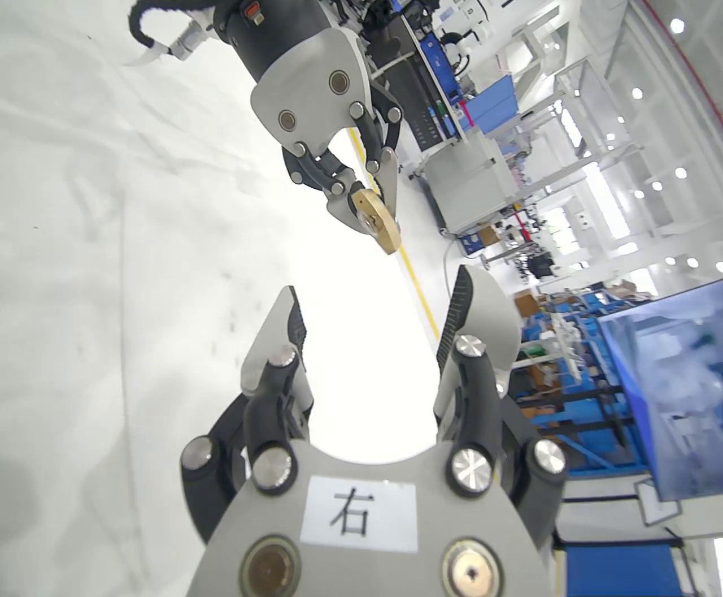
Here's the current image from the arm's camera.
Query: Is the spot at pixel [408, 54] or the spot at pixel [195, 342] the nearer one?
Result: The spot at pixel [195, 342].
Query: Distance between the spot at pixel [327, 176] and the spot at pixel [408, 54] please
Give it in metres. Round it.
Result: 3.4 m.
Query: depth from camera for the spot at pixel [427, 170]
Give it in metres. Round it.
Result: 3.2 m.
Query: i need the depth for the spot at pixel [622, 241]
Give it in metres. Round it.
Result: 5.3 m.
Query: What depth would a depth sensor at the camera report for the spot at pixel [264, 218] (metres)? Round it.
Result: 0.3 m.
